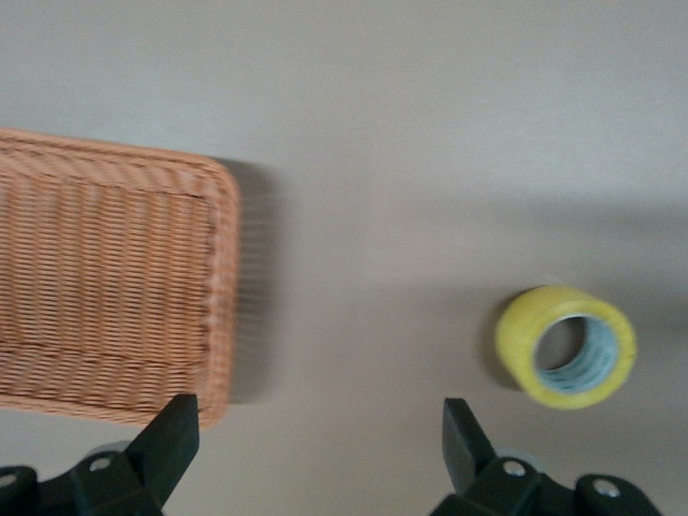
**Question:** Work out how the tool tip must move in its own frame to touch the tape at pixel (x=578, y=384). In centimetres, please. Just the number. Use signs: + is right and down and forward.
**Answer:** [23.6, 7.8, 23.5]

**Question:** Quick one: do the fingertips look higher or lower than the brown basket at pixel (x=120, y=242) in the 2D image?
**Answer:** Lower.

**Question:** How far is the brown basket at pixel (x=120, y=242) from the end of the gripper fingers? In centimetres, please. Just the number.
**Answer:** 32.3

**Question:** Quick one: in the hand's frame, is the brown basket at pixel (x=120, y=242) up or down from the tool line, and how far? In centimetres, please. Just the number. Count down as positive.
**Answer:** -6.1

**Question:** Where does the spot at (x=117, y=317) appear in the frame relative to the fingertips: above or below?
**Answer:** Above.

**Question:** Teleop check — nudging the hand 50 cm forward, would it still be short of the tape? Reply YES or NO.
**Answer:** NO.

